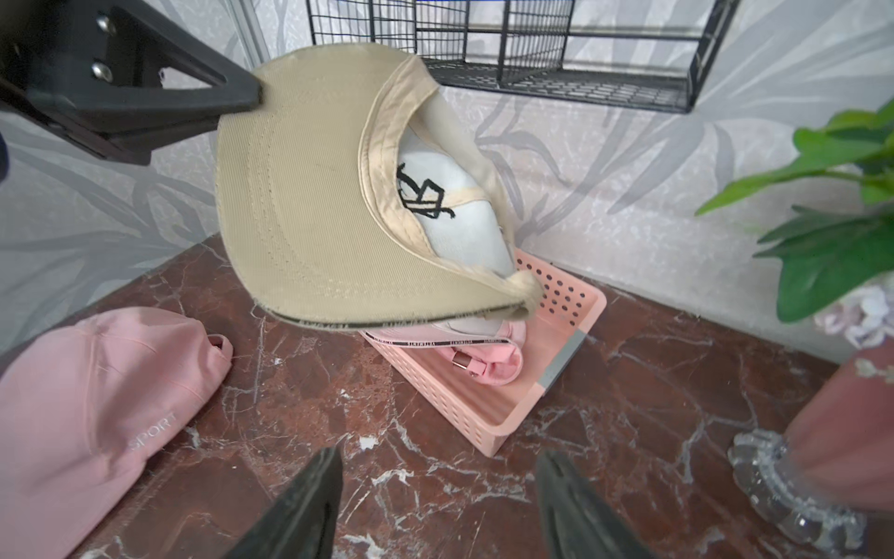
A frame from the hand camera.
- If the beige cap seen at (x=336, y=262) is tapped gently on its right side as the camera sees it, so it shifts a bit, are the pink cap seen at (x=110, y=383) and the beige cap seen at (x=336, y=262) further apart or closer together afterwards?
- closer together
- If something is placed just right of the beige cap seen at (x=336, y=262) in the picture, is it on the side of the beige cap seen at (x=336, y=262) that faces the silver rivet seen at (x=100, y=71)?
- no
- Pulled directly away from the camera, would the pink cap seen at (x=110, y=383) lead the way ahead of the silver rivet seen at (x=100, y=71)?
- yes
